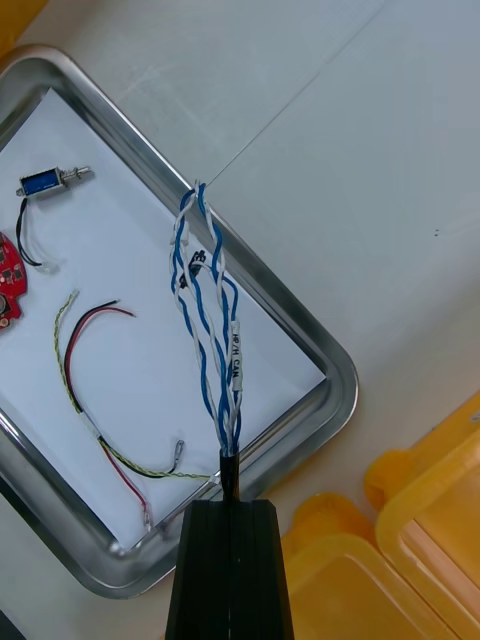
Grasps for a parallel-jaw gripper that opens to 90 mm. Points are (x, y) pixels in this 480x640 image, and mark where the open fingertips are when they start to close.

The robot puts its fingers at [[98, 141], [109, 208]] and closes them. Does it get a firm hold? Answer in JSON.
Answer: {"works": false, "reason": "misses"}

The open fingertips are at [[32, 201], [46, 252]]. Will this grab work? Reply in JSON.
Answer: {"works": false, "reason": "finger_hits_object"}

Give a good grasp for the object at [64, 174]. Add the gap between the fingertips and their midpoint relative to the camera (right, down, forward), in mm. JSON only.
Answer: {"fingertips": [[49, 161], [62, 207]], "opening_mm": 36, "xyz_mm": [-134, -103, 299]}

